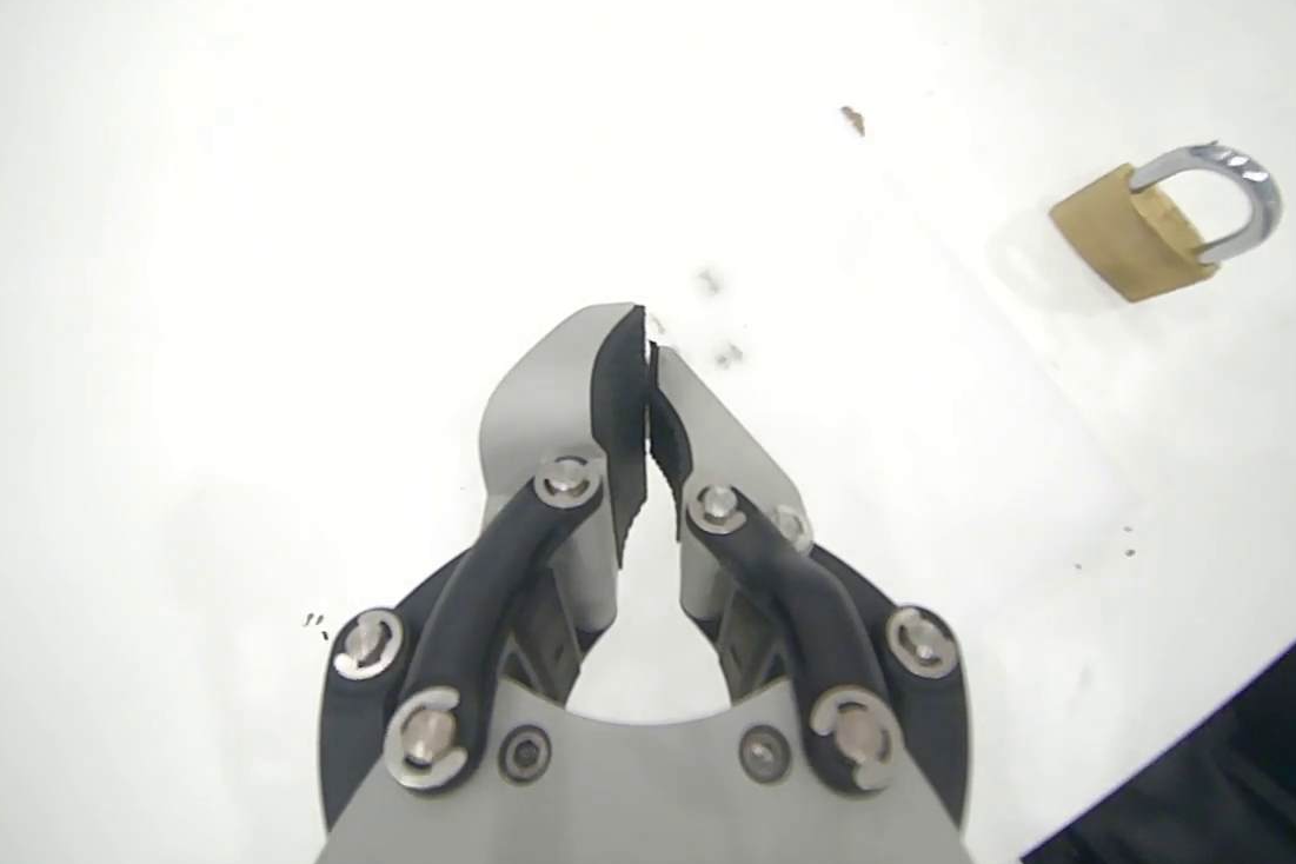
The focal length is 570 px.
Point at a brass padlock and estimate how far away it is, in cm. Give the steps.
Pixel: (1125, 228)
Opposite edges: (1090, 265), (1258, 166)
Apparent size = √((1258 - 1090)² + (265 - 166)²) = 195 px
True size ≈ 5.8 cm
Distance from the camera = focal length × true size / apparent size = 570 × 5.8 / 195 = 17.0 cm
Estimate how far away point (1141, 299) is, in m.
0.20
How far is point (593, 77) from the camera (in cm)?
20.9
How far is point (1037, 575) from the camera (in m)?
0.18
